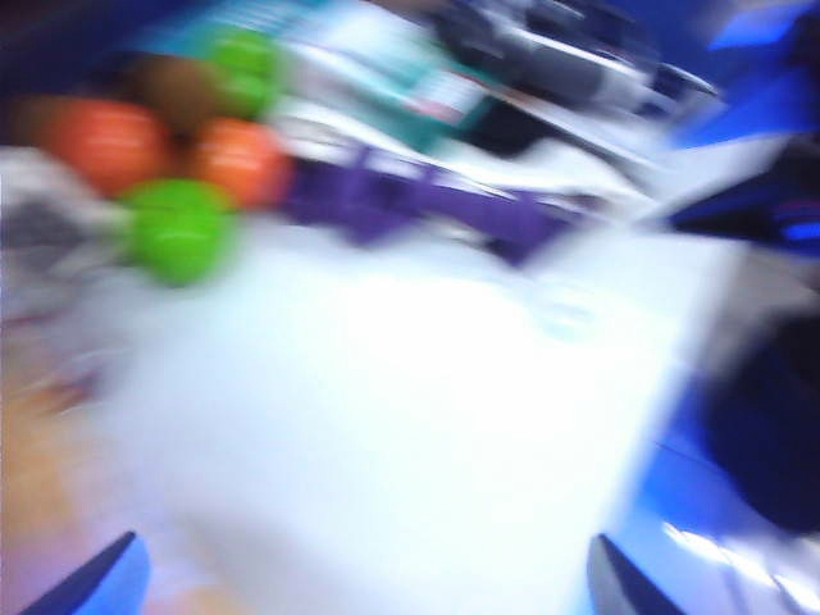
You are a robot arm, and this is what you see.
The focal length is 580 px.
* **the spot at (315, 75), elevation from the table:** 101 mm
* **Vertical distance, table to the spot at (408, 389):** 0 mm
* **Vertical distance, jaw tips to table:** 274 mm
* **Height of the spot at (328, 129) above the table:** 73 mm
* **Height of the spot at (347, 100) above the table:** 88 mm
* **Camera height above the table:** 373 mm
